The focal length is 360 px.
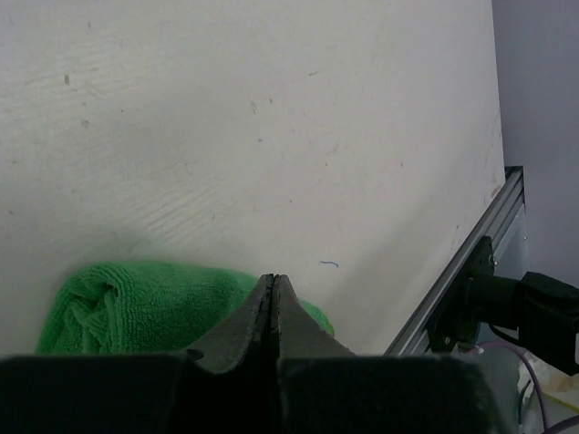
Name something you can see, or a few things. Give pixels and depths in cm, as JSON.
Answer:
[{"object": "rolled green towel", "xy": [144, 304], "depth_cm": 14.0}]

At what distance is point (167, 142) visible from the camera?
0.19m

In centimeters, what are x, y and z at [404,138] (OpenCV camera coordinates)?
(11.4, -7.8, 35.1)

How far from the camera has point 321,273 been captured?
10.99 inches

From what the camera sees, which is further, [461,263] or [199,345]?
[461,263]

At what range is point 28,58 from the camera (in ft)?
0.47

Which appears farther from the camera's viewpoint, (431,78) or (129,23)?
(431,78)

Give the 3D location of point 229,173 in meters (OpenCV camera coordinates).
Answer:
(-0.036, -0.026, 0.214)

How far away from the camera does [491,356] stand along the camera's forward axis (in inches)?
23.11

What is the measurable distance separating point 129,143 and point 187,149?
0.03 meters

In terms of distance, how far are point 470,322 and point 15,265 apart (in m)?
0.48

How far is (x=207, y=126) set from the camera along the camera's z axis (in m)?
0.20

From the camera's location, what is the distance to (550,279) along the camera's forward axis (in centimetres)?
41.1

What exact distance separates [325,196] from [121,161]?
15.0cm

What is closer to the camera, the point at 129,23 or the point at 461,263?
the point at 129,23

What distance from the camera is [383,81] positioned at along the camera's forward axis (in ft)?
1.04

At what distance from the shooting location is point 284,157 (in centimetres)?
24.3

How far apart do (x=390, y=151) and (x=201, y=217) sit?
207 millimetres
